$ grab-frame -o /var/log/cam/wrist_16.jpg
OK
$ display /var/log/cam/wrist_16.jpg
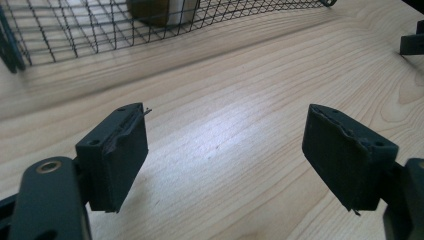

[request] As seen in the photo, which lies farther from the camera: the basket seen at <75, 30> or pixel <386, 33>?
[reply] pixel <386, 33>
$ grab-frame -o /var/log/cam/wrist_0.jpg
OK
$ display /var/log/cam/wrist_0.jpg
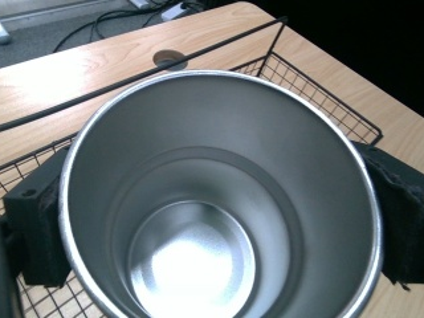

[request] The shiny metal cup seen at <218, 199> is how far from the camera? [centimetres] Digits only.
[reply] 11
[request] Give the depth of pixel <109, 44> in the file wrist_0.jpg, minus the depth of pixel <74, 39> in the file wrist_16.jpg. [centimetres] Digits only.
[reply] 23
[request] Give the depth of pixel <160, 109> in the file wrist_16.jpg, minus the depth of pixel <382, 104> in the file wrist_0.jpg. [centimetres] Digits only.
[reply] -29
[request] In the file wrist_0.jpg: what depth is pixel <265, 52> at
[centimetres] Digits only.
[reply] 46
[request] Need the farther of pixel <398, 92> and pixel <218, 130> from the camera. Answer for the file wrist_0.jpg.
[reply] pixel <398, 92>
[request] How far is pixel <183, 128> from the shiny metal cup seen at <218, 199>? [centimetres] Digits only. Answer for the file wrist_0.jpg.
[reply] 3
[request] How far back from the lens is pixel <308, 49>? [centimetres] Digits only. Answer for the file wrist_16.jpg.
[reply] 24
